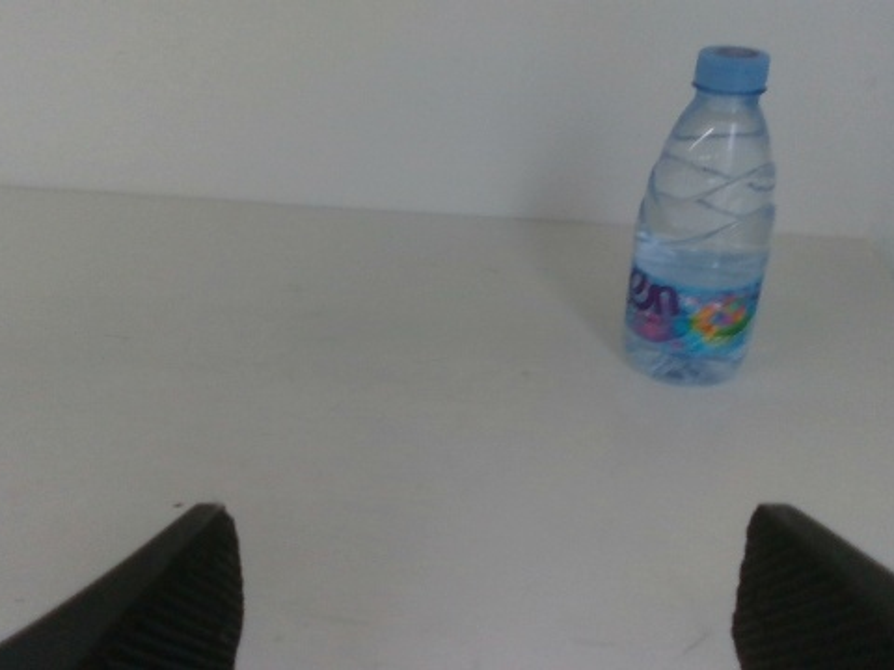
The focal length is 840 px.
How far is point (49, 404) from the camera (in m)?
0.42
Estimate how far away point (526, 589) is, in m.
0.32
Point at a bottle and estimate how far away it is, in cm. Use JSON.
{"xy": [706, 235], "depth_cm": 39.1}
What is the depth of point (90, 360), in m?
0.46
